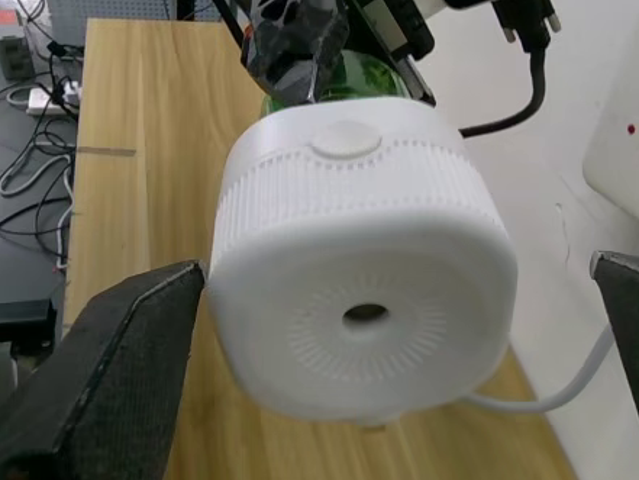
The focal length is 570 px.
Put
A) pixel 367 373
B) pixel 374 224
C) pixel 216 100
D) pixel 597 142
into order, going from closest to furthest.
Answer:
1. pixel 374 224
2. pixel 367 373
3. pixel 597 142
4. pixel 216 100

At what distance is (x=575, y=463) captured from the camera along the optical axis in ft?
1.175

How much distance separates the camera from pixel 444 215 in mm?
91

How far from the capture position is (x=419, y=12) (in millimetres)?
193

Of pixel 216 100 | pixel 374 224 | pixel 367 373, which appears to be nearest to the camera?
pixel 374 224

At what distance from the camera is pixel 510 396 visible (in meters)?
0.386

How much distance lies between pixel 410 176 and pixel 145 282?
0.152 ft

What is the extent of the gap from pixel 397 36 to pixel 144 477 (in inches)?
6.50

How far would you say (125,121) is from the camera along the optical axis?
0.540 metres

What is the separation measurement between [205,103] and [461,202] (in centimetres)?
51.4

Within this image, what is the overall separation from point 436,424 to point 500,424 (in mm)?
44

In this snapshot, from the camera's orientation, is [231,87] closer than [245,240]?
No

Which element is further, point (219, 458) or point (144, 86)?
point (144, 86)

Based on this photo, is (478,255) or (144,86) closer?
(478,255)

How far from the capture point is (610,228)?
1.050ft

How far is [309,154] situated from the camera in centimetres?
10.7

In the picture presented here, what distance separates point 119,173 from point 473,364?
0.441 m

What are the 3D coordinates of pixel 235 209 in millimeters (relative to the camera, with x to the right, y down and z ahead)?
(-15, -6, 105)

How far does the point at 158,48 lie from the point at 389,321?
60.3 centimetres

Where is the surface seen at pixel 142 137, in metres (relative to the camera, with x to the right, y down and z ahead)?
(-0.163, -0.095, 0.528)

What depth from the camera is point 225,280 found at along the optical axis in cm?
9.9

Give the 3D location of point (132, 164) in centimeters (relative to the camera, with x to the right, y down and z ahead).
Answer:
(-16.4, -6.6, 50.4)

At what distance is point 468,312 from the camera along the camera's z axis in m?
0.105
